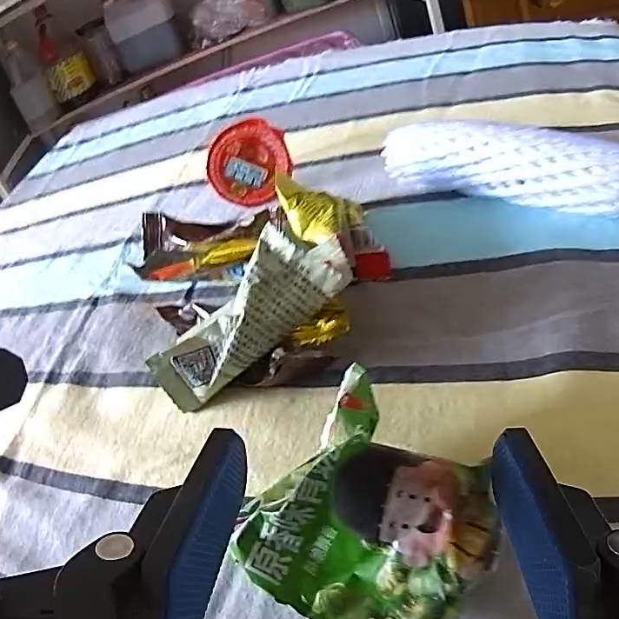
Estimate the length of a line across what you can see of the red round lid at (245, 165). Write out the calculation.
True span ≈ 4.8 cm
Edges: (228, 201), (268, 121)
Span in the image = √((268 - 228)² + (201 - 121)²) = 89 px
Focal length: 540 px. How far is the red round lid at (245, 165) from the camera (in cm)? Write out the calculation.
Depth = focal length · true span / span in the image = 540 · 4.8 / 89 = 29.1 cm
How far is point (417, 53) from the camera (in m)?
0.394
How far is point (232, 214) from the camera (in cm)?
28.5
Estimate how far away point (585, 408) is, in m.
0.151
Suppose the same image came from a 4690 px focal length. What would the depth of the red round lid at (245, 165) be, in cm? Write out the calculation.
Depth = focal length · true span / span in the image = 4690 · 4.8 / 89 = 252.9 cm
